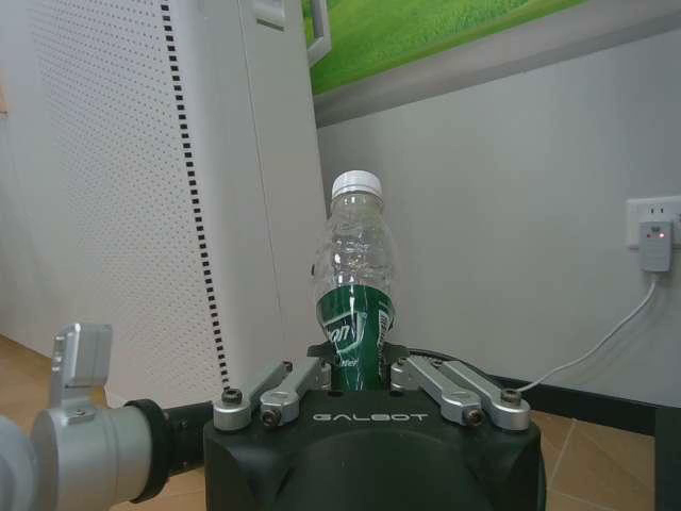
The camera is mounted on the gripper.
[INFO] depth order pixel (661,465) vs pixel (531,201) - farther: Pixel (531,201)
[INFO] deeper of pixel (169,380) and pixel (232,50): Pixel (169,380)
[INFO] pixel (642,308) distance from lens: 741 millimeters
[INFO] further back: pixel (170,419) or pixel (251,332): Pixel (251,332)
